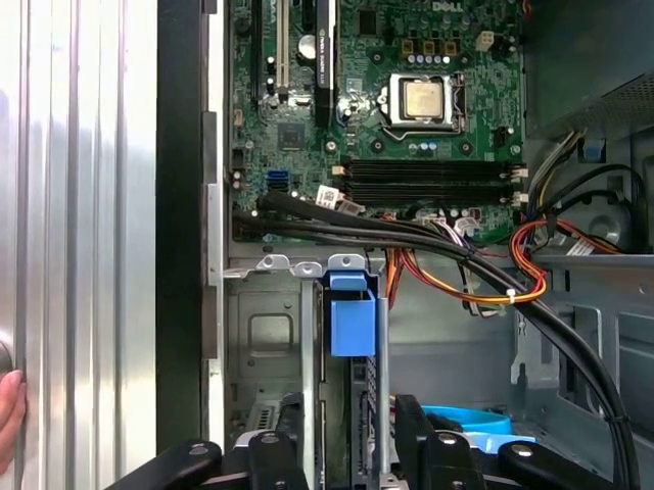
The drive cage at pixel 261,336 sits 13in from the camera.
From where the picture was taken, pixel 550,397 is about 12in away.
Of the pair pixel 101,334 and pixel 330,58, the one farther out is pixel 101,334.
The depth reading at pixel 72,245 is 13in.
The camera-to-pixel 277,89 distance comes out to 13in.
